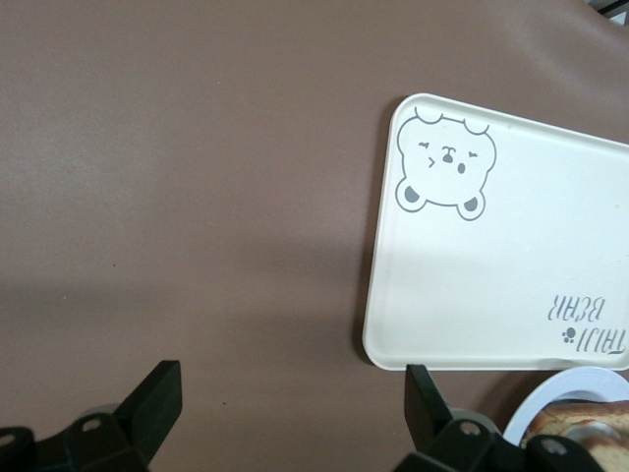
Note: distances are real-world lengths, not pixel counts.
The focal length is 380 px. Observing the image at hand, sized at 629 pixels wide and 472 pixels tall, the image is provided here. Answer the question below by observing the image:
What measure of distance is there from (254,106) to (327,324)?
207mm

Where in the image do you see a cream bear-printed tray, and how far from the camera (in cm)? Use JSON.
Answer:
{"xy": [511, 256], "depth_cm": 41.0}

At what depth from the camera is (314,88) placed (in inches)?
13.33

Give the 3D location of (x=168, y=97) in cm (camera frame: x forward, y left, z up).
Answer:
(30.6, 12.0, 11.5)

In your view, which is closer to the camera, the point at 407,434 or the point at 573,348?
the point at 407,434

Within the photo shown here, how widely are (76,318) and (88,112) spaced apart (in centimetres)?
16.1

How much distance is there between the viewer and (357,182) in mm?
356

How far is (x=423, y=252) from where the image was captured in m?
0.379

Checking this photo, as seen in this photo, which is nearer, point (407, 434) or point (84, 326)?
point (84, 326)

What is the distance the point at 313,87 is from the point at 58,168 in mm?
216

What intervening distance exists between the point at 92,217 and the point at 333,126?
0.706 ft

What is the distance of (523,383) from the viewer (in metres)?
0.429

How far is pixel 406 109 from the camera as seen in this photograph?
36.2cm

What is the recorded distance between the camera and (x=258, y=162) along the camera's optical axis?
330 mm

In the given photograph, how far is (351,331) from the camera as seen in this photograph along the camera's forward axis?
0.366 metres

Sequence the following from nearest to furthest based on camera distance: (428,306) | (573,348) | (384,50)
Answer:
(384,50) < (428,306) < (573,348)

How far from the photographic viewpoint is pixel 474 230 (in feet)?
1.292

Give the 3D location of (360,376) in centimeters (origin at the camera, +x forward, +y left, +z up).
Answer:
(37.2, -4.2, -13.3)
